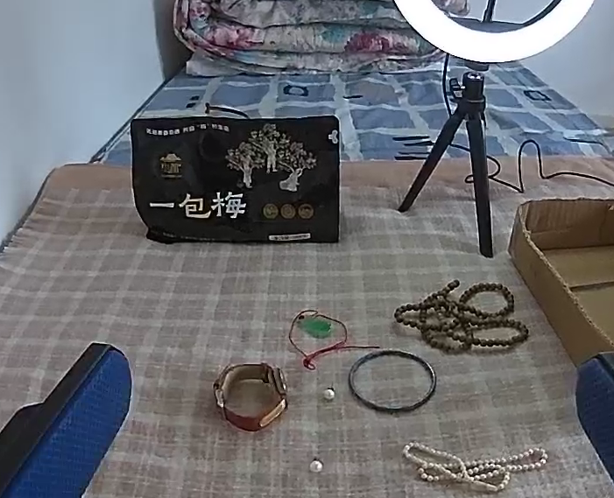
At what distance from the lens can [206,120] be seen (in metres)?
0.568

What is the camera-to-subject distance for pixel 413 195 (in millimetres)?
683

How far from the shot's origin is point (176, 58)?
4.757 feet

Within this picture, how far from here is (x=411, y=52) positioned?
131.8 cm

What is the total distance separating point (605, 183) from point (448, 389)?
0.507 m

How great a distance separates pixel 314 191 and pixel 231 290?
0.468 ft

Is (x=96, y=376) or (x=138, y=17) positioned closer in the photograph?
(x=96, y=376)

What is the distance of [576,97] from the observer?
1844mm

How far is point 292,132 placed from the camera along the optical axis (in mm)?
568

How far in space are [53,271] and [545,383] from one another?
517 millimetres

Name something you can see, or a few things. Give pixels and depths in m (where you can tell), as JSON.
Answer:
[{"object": "brown leather bracelet", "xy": [252, 396]}, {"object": "black snack bag", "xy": [238, 192], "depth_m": 0.599}, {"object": "checked blanket", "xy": [187, 312], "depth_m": 0.515}, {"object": "pearl strand", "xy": [471, 466]}, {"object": "black bangle", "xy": [392, 382]}]

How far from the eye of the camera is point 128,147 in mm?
931

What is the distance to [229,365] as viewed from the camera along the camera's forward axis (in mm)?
433

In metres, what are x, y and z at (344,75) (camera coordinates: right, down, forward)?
(0.092, -0.433, 1.303)

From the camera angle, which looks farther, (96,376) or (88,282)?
(88,282)

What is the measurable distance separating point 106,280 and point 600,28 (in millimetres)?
1937

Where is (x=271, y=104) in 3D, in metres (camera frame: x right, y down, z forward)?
(-0.078, -0.304, 1.113)

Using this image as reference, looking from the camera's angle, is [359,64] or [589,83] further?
[589,83]
